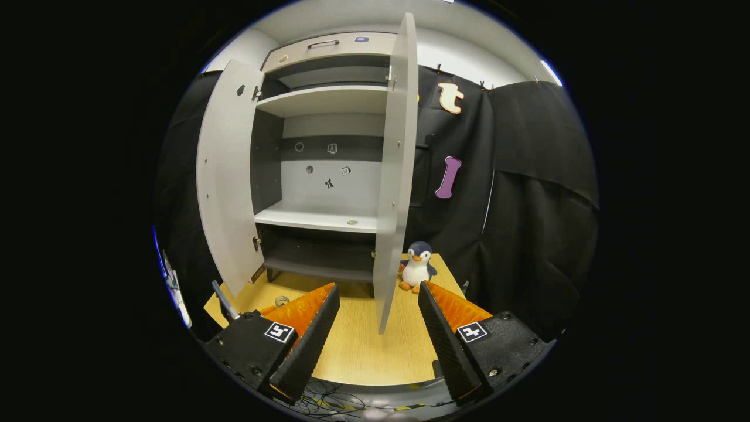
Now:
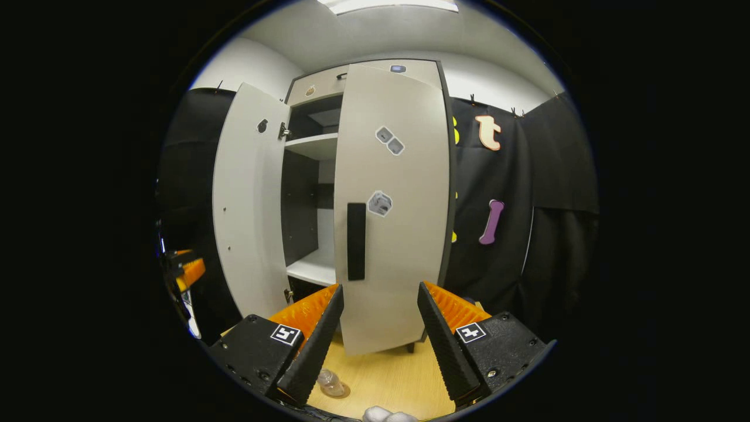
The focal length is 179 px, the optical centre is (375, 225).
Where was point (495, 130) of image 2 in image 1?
[458, 96]
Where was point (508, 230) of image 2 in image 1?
[467, 187]
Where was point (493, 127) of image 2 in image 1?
[455, 93]
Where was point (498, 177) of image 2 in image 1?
[456, 138]
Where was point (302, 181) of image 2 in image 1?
[268, 136]
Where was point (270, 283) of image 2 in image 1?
[242, 233]
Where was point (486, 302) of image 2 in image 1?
[447, 256]
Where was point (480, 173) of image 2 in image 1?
[437, 132]
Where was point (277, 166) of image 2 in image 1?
[249, 124]
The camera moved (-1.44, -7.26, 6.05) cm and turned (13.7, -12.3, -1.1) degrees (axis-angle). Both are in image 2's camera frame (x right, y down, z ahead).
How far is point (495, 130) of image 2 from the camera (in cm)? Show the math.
Match in image 1: (458, 96)
Lens distortion: too large to triangulate
Depth by eye ≈ 71.4 cm
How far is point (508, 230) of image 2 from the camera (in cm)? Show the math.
Match in image 1: (467, 187)
Lens distortion: too large to triangulate
Depth by eye ≈ 84.1 cm
